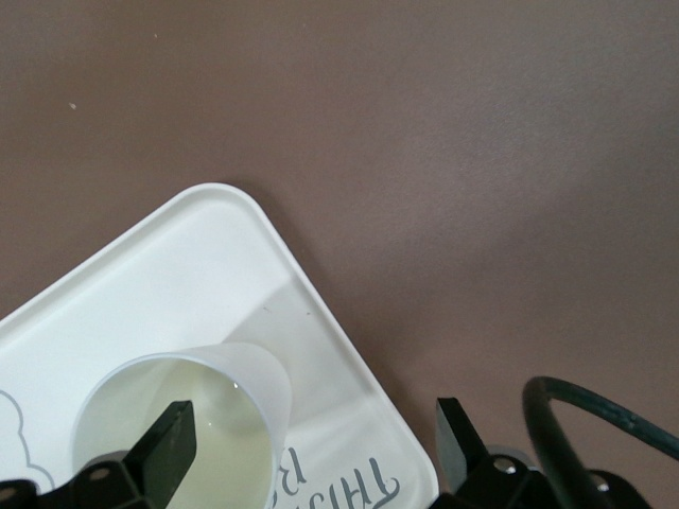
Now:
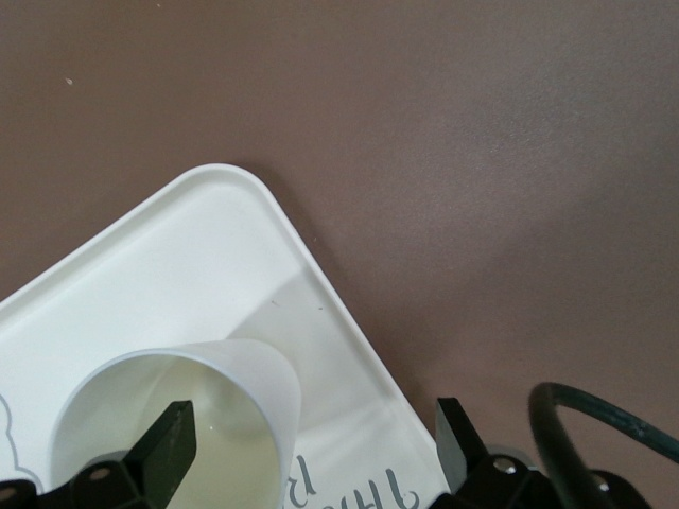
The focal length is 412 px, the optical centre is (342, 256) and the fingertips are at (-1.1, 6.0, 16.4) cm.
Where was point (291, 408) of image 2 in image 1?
[283, 405]
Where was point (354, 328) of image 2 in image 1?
[339, 331]
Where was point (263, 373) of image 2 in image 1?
[257, 373]
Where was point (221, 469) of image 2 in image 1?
[219, 462]
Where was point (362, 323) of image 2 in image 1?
[346, 327]
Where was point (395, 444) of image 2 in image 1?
[378, 436]
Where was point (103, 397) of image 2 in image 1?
[116, 397]
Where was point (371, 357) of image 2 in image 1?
[355, 357]
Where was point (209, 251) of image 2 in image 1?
[205, 263]
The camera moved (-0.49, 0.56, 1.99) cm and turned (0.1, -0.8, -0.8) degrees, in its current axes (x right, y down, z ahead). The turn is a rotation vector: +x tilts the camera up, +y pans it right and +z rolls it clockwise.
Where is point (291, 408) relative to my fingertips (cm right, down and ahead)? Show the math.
Same point in image 1: (283, 405)
Lens distortion: small
With the camera's turn undone = (283, 405) rotated by (-0.1, 0.8, 0.8) degrees = (287, 405)
Shift in x = 287 - 291 = -4 px, too small to triangulate
Depth by eye ≈ 17.8 cm
Right of the camera = (x - centre x) × depth / focal length = (291 - 342) × 17.8 / 412 = -2.2 cm
Down from the camera = (y - centre y) × depth / focal length = (408 - 256) × 17.8 / 412 = 6.6 cm
From the fingertips = (right, down, depth) - fingertips = (-2.2, 6.6, 17.8) - (-1.1, 6.0, 16.4) = (-1.1, 0.6, 1.4) cm
Between the fingers? maybe
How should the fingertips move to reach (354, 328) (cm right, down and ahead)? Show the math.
Same point in image 1: (339, 331)
Lens distortion: small
With the camera's turn undone = (339, 331) rotated by (-0.1, 0.8, 0.8) degrees = (344, 332)
Shift in x = 344 - 354 = -10 px
Pixels from centre = 344 - 342 = 2 px
Depth = (focal length × move right - pixels from centre × move ahead) / shift = (412 × (-0.49) - 2 × 1.99) / (-10) = (-201.88 - 3.98) / (-10) = -205.86 / (-10) = 20.6 cm
Right of the camera = (x - centre x) × depth / focal length = (354 - 342) × 20.6 / 412 = 0.6 cm
Down from the camera = (y - centre y) × depth / focal length = (328 - 256) × 20.6 / 412 = 3.6 cm
From the fingertips = (right, down, depth) - fingertips = (0.6, 3.6, 20.6) - (-1.1, 6.0, 16.4) = (1.7, -2.4, 4.2) cm
Between the fingers? no
